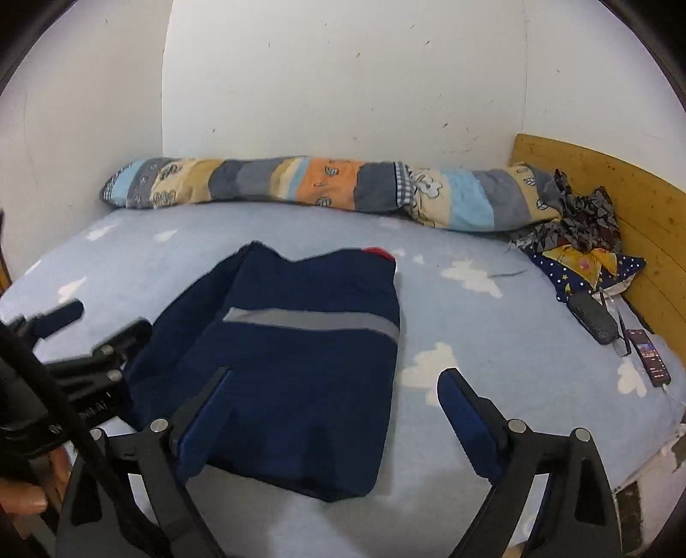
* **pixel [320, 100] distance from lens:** 97.6 cm
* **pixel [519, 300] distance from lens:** 41.0 cm
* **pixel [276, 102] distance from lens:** 98.2 cm
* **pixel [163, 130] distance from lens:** 102.2 cm
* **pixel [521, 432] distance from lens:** 6.1 cm
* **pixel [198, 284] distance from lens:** 30.4 cm
